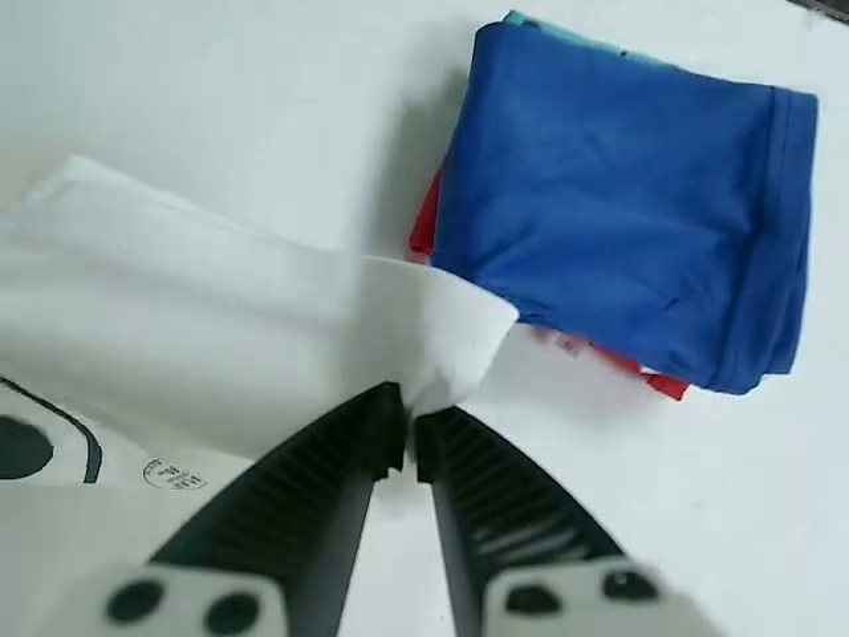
Q1. With respect to the picture, does the red shirt near (422, 228) head down or up to reach the white shirt near (214, 345)?
A1. Down

Q2. Taking the red shirt near (422, 228) as the reference, is the white shirt near (214, 345) closer or farther from the camera's point of view?
A2. Closer

Q3. Does moving the blue shirt near (624, 199) to where the white shirt near (214, 345) is mean moving it farther from the camera or closer to the camera?
A3. Closer

Q4. hey, in this photo is the white shirt near (214, 345) on the left or right side of the blue shirt near (624, 199)?
A4. Left

